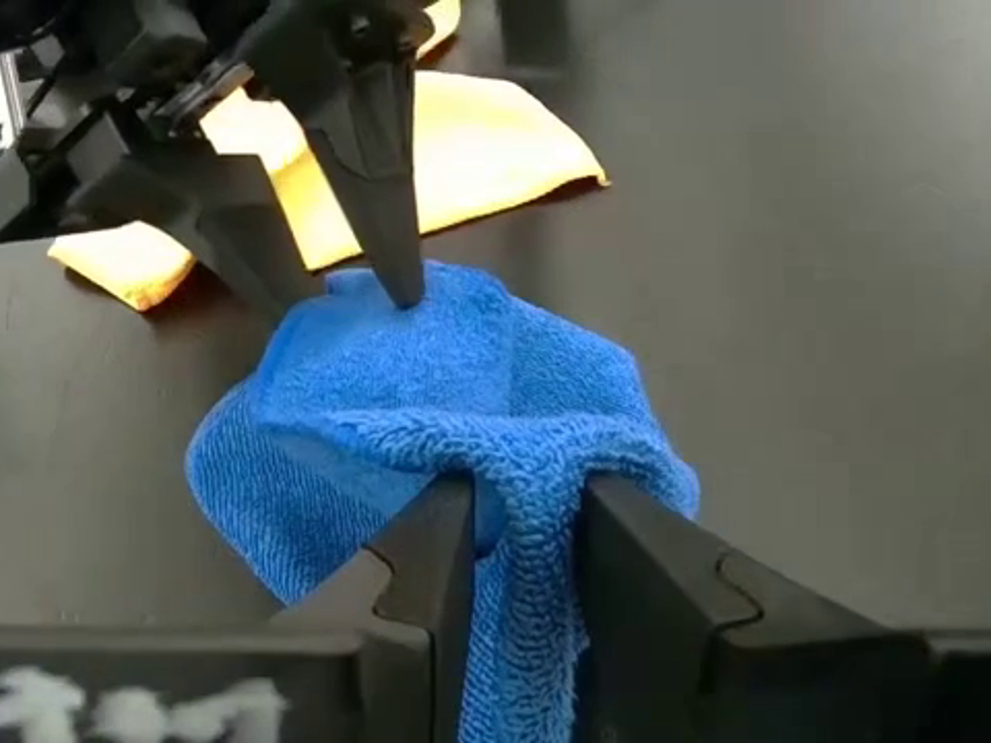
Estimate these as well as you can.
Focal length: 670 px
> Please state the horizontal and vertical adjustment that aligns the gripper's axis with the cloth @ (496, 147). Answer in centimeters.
1.0 centimetres to the right / 4.6 centimetres up
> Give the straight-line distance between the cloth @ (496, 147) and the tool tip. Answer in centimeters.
24.8 centimetres
